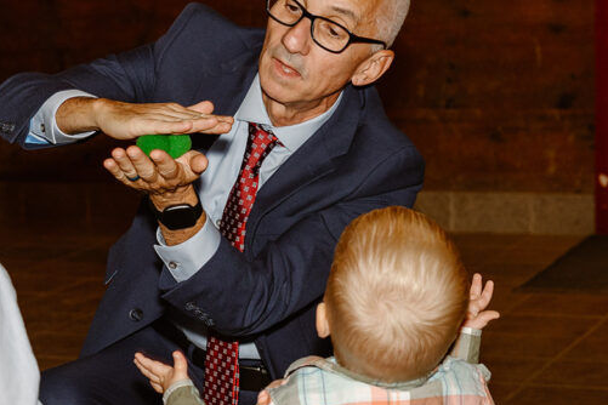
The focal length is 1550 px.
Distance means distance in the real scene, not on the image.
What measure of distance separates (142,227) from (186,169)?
0.79m

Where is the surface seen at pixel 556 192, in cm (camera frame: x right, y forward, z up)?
(122, 761, 5)

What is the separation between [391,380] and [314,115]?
110 cm

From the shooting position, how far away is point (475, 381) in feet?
7.04

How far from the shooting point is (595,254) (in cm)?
714

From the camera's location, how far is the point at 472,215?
7733mm

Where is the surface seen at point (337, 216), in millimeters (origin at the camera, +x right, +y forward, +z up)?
(61, 2806, -25)

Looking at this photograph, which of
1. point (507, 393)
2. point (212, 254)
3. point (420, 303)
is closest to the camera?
point (420, 303)

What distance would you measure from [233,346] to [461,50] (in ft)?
16.0

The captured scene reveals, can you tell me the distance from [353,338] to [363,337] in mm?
14

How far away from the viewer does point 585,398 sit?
484cm

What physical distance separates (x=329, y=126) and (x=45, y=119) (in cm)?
54

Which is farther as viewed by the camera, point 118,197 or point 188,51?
point 118,197

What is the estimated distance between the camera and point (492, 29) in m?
7.55

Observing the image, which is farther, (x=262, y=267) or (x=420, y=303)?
(x=262, y=267)

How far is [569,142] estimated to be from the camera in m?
7.55

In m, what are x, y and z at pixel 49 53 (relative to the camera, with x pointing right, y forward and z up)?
(-1.35, 8.22, 0.79)

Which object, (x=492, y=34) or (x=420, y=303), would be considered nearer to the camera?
(x=420, y=303)

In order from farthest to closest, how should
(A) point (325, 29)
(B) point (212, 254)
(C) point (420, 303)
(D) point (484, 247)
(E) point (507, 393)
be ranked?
(D) point (484, 247) → (E) point (507, 393) → (A) point (325, 29) → (B) point (212, 254) → (C) point (420, 303)

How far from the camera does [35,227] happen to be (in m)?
8.20

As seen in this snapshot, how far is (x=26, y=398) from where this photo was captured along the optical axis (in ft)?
6.04

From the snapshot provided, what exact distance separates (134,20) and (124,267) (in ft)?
16.8

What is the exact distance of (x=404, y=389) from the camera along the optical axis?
2.05 metres
